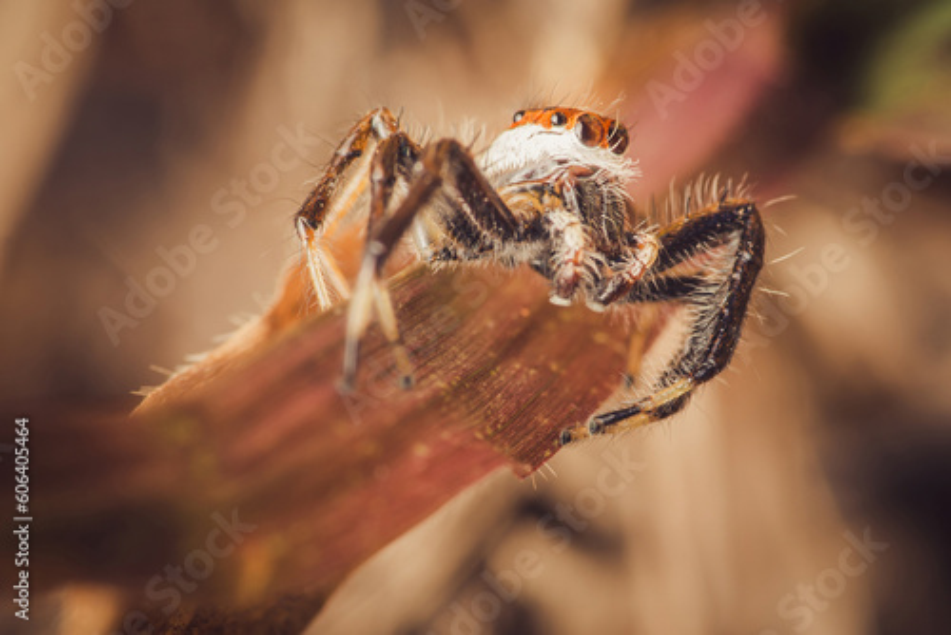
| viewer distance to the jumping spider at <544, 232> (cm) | 2.5 |
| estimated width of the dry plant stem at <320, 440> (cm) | 0.7 |
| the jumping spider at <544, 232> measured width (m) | 0.012 |
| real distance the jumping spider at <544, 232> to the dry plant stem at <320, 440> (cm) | 0.8 |
